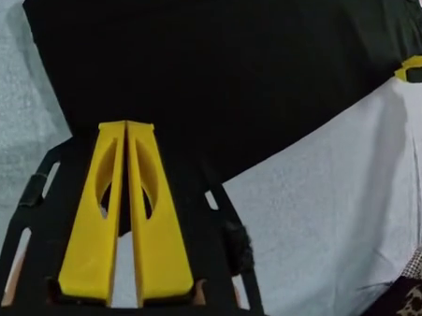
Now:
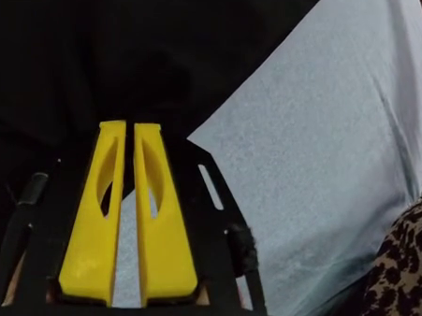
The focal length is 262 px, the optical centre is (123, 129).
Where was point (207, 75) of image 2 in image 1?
[347, 86]
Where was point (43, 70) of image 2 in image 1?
[283, 35]
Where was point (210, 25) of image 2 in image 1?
[351, 60]
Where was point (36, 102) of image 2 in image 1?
[277, 51]
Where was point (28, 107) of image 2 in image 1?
[273, 51]
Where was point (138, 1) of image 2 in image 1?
[325, 27]
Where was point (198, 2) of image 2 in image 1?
[348, 44]
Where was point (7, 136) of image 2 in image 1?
[259, 60]
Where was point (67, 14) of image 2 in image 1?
[295, 12]
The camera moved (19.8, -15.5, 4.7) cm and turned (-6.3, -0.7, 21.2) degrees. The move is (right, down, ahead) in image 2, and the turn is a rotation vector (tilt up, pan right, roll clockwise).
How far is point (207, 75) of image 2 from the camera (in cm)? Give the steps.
In image 1: (347, 86)
Lens distortion: too large to triangulate
Estimated depth ≈ 22.3 cm
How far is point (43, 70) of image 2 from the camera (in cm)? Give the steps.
In image 1: (283, 35)
Lens distortion: too large to triangulate
Estimated depth ≈ 20.1 cm
